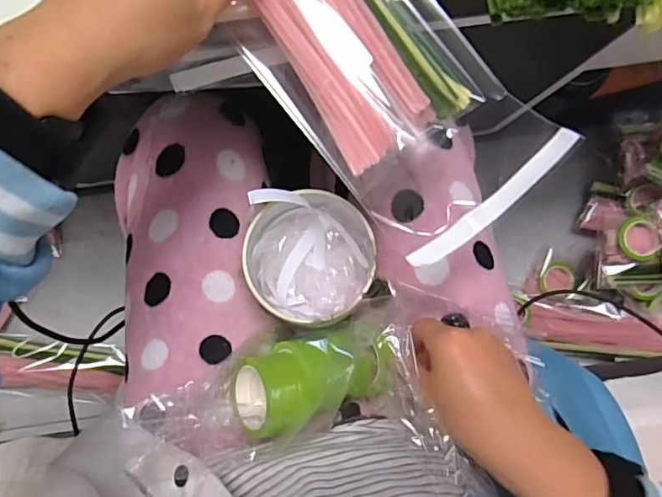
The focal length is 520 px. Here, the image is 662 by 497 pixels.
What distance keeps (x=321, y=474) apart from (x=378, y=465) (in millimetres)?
40

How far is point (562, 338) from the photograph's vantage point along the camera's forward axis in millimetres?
842

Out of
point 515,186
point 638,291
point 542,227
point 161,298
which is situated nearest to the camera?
point 515,186

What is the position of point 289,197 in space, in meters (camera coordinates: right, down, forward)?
(-0.031, -0.038, 0.394)

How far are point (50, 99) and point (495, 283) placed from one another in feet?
1.13

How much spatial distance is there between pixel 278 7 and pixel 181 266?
20.3 centimetres

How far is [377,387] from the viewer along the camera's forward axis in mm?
426

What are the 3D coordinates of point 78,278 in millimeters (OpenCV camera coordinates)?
(-425, 50, 857)

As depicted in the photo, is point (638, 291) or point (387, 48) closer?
point (387, 48)

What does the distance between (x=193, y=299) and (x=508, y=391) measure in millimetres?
234

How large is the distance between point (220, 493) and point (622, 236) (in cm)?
66.5

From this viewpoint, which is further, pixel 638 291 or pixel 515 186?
pixel 638 291

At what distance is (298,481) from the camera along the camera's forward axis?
36.1 centimetres

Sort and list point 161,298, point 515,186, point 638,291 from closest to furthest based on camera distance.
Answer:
point 515,186 → point 161,298 → point 638,291

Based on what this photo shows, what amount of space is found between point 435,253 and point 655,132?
26.20 inches

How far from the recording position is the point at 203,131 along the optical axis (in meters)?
0.43

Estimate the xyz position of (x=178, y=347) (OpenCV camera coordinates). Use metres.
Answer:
(-0.119, 0.077, 0.402)

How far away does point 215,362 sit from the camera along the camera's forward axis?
40.6 cm

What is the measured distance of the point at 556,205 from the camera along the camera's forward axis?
90.9cm

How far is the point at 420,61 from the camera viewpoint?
0.32m

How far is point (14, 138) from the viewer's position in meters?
0.21

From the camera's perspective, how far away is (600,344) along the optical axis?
0.82 meters
